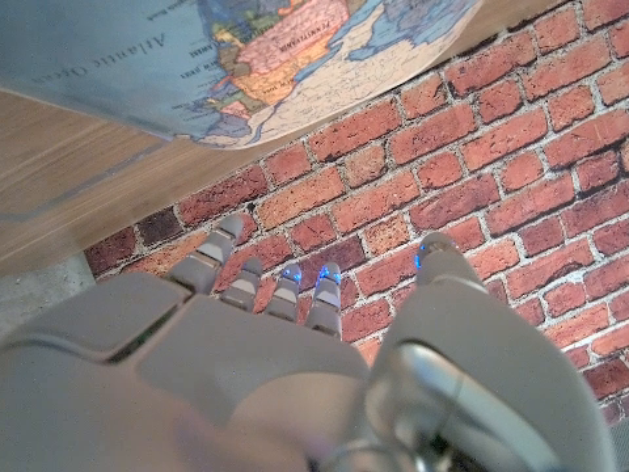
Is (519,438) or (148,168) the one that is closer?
(519,438)

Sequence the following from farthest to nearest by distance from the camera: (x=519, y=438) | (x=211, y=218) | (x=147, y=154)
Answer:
1. (x=211, y=218)
2. (x=147, y=154)
3. (x=519, y=438)

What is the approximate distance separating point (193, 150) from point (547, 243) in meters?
0.71

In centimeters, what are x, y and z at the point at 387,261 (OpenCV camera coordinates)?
(15.2, 5.1, 61.8)

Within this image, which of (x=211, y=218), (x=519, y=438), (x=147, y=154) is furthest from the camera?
(x=211, y=218)

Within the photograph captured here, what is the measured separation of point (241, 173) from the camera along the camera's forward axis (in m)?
0.60

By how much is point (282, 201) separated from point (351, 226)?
0.15 m

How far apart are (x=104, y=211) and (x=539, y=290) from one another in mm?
845

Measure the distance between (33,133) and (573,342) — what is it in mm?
945

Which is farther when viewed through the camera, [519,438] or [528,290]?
[528,290]

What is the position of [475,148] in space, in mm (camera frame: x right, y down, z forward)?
(326, -163, 612)

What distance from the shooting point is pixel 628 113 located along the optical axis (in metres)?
0.62

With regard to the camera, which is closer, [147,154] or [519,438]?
[519,438]

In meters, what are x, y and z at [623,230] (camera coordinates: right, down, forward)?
(0.645, -0.010, 0.636)

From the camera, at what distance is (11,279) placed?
0.51 meters

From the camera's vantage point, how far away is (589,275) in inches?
25.22

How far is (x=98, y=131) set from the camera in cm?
26.0

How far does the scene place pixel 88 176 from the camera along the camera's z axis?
32.3 cm

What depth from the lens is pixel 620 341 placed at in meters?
0.66

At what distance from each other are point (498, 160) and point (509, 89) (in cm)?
13.0

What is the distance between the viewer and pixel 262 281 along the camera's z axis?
0.61 meters

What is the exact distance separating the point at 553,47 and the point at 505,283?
1.460ft

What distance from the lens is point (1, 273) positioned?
18.84 inches
